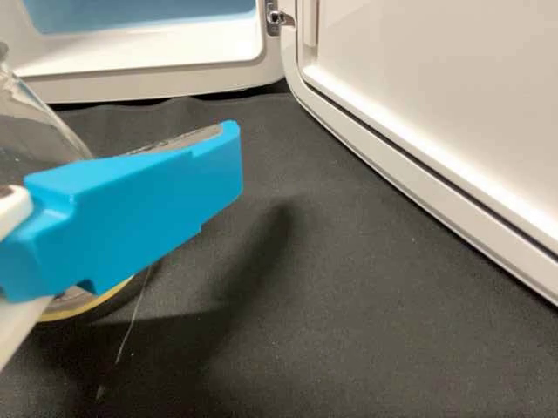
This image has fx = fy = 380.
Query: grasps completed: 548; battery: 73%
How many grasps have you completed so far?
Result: I have completed 548 grasps.
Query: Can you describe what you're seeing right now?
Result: My blue-tipped gripper is in front of a clear, rounded object on a black cloth-like surface, with an open white case with a light blue interior behind it.
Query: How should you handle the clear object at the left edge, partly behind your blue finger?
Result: Grip it gently and avoid knocking it, because it looks like it could be breakable.
Query: Who's farther from the camera here, pixel (360, 138) or the point at (349, 287)?
Result: pixel (360, 138)
Query: In this picture, how far from the camera is pixel (483, 23), in m? Number only.
Result: 0.142
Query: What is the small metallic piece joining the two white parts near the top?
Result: It looks like a hinge.
